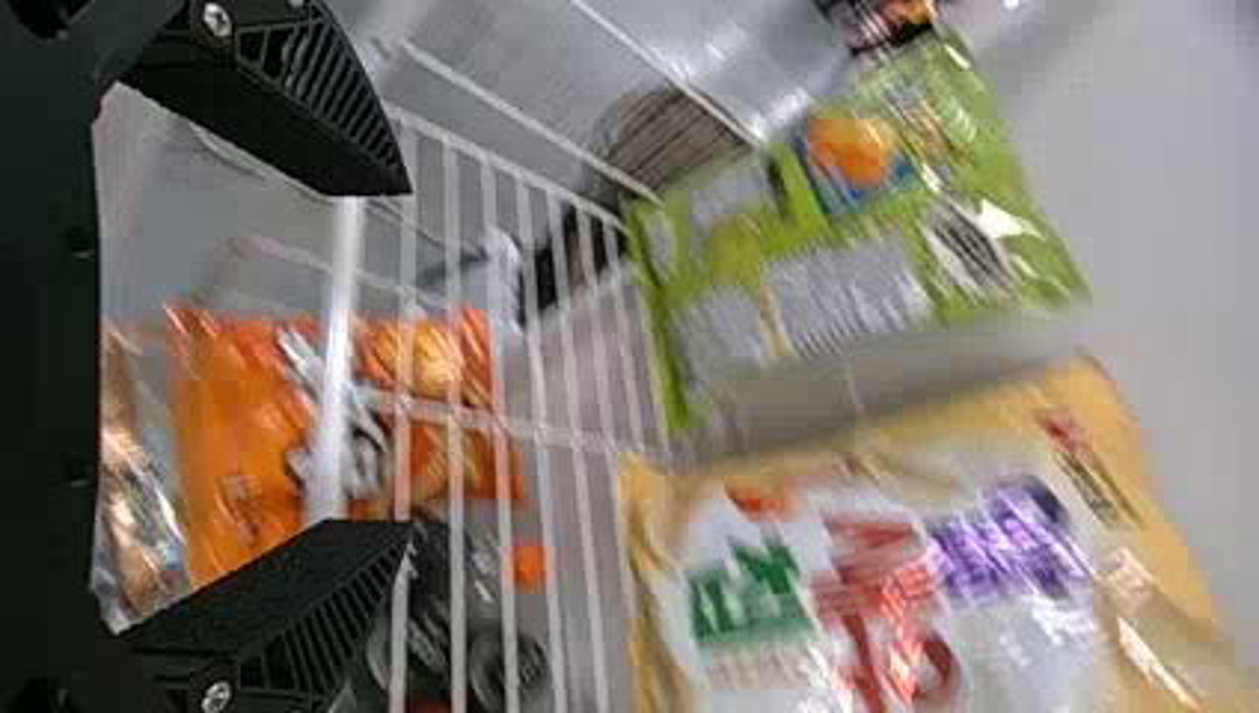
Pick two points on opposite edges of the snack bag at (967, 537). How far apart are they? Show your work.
Physical size ≈ 22.1 cm
Endpoints: (631, 542), (1174, 534)
Apparent size = √((1174 - 631)² + (542 - 534)²) = 543 px
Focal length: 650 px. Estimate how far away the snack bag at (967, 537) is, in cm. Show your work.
Depth = focal length · physical size / apparent size = 650 · 22.1 / 543 = 26.5 cm
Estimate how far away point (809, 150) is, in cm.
35.9
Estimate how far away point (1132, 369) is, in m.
0.294
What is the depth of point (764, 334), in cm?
35.0
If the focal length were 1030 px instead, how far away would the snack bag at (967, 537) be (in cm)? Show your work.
Depth = focal length · physical size / apparent size = 1030 · 22.1 / 543 = 41.9 cm
